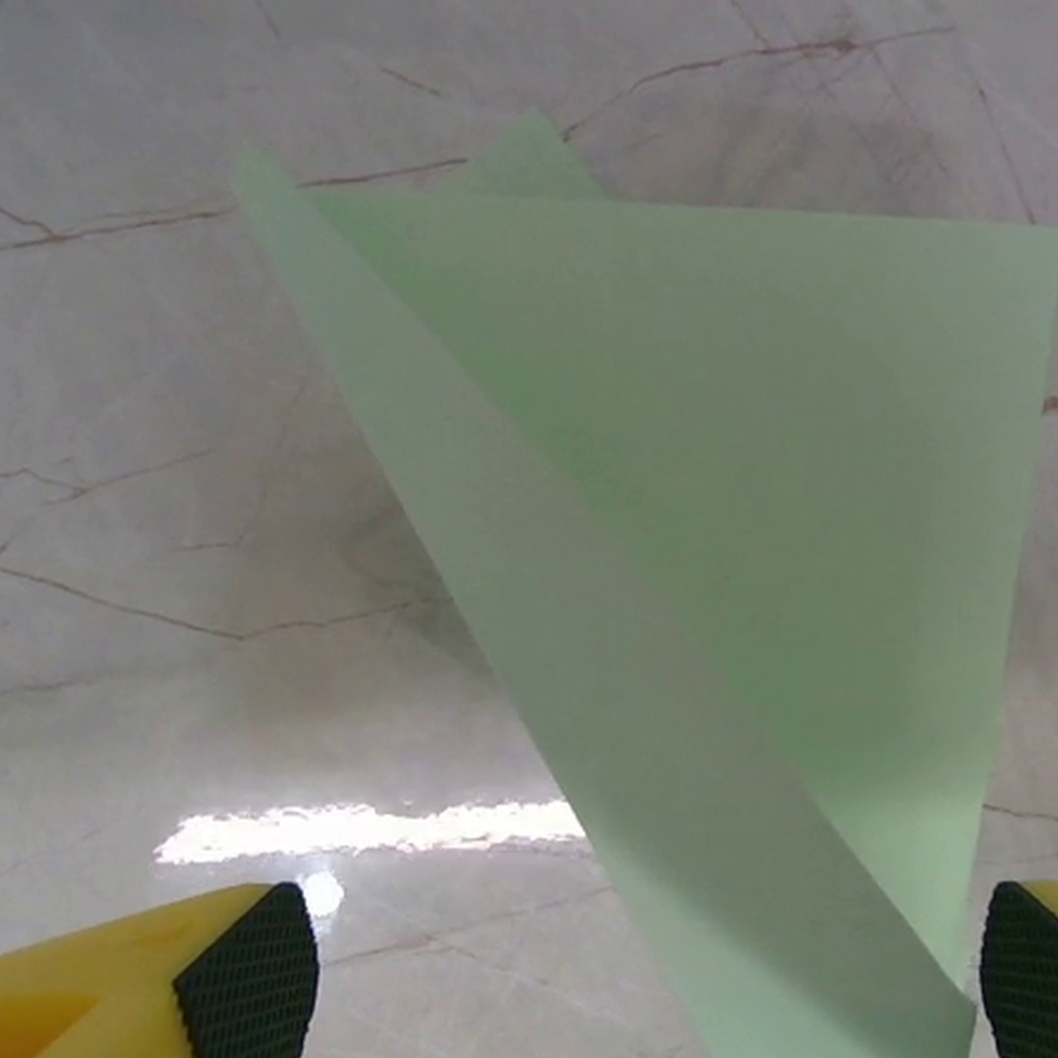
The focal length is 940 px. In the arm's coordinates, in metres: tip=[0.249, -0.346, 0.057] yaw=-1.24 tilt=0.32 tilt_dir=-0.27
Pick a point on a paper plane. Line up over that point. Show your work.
Paper plane: pixel (772, 550)
Going straight down, the gripper lands at: (591, 775)
Offset right in the image ≈ 0.024 m
Offset up in the image ≈ 0.032 m
Image right, in the arm's axes = (cos(yaw), sin(yaw)) = (cos(-1.24), sin(-1.24)) = (0.325, -0.946)
Image up, in the arm's axes = (-sin(yaw), cos(yaw)) = (0.946, 0.325)
Move = offset right × image right + offset up × image up = 0.024 × (0.325, -0.946) + 0.032 × (0.946, 0.325) = (0.038, -0.012) m
Goal = tip + move = (0.249, -0.346) + (0.038, -0.012) = (0.287, -0.358) m
Distance to move = √(0.038² + (-0.012)²) = 0.040 m
Lined up before the move (within 0.02 m)? 0.040 ≥ 0.02, so no
